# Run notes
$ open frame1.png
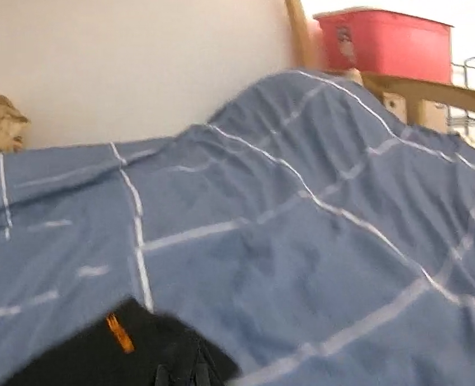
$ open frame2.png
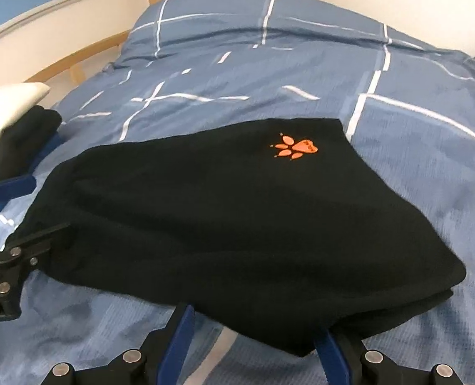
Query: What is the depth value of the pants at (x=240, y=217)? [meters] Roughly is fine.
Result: 0.16m
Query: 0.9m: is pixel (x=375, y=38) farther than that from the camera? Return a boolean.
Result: false
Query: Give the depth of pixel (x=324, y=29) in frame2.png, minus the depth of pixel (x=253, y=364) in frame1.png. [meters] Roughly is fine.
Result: 0.26m
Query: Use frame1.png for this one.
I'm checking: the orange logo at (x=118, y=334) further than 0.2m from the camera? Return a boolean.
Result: true
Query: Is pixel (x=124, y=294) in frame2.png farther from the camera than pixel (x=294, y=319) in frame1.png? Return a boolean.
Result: false
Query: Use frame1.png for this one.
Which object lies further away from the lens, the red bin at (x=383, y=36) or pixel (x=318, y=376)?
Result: the red bin at (x=383, y=36)
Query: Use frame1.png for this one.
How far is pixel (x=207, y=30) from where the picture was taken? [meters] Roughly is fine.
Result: 1.16m
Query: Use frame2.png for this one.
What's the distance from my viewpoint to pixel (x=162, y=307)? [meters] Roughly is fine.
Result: 0.13m
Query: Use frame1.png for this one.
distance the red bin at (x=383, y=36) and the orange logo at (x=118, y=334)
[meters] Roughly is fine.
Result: 1.14m
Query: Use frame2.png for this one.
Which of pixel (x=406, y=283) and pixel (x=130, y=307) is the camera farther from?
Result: pixel (x=130, y=307)
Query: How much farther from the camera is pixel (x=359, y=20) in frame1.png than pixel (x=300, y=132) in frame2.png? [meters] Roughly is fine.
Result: 0.78m
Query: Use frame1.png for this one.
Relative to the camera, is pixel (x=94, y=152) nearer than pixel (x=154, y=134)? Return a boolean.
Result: true
